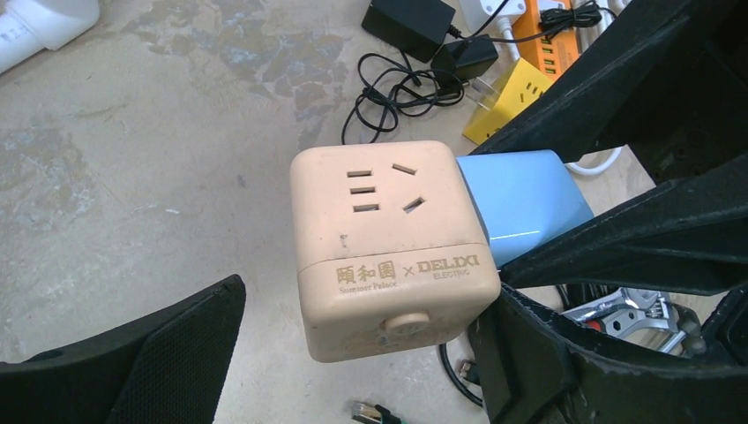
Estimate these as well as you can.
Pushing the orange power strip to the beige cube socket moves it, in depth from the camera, closer
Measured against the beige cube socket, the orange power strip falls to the right in the image.
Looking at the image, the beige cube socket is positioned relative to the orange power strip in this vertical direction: down.
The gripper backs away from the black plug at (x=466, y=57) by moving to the left.
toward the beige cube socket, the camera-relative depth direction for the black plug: closer
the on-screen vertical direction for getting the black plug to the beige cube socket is down
